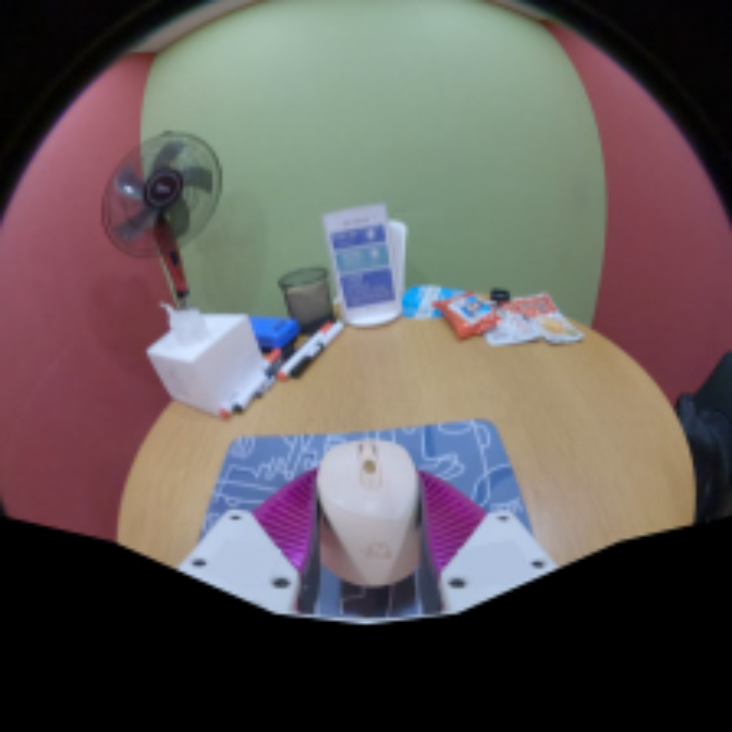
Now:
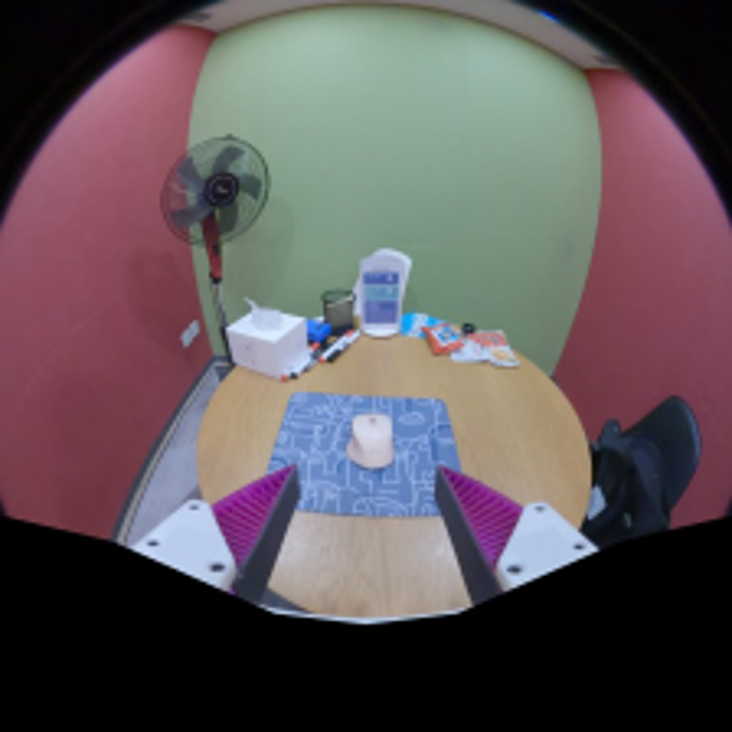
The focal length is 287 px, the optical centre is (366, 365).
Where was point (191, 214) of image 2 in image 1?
[135, 224]
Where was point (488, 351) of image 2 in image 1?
[537, 323]
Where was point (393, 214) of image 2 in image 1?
[377, 181]
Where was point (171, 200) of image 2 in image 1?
[112, 215]
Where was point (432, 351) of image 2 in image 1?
[457, 334]
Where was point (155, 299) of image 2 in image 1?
[126, 328]
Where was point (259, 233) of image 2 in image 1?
[228, 234]
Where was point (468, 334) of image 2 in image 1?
[503, 304]
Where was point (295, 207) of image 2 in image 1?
[262, 196]
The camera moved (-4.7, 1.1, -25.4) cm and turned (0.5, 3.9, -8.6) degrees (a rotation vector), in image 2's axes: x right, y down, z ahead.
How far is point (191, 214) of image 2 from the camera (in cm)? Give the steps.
Match in image 1: (135, 224)
Lens distortion: too large to triangulate
Depth ≈ 77.5 cm
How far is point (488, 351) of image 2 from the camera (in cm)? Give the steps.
Match in image 1: (537, 323)
Lens distortion: too large to triangulate
Depth ≈ 70.9 cm
